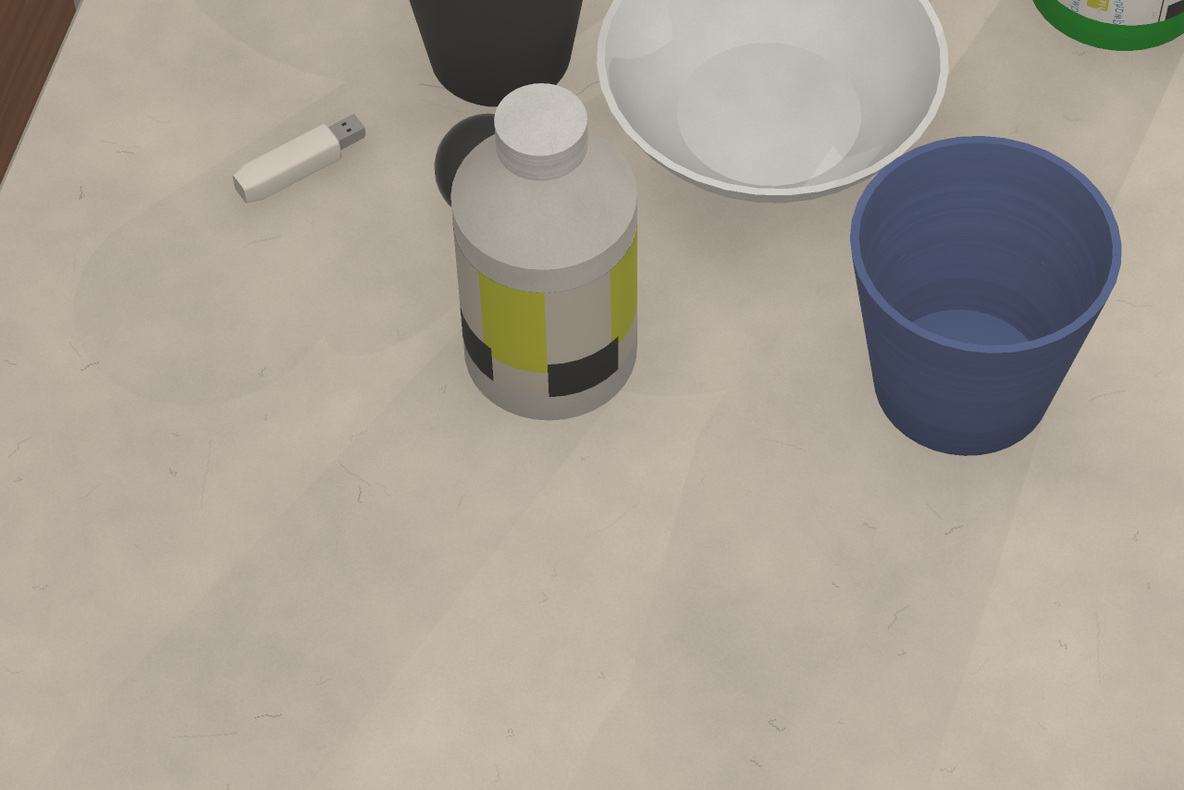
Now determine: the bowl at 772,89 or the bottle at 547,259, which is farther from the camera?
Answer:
bowl
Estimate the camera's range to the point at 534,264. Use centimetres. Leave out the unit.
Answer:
94.8
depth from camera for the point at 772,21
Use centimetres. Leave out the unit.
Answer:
111.3
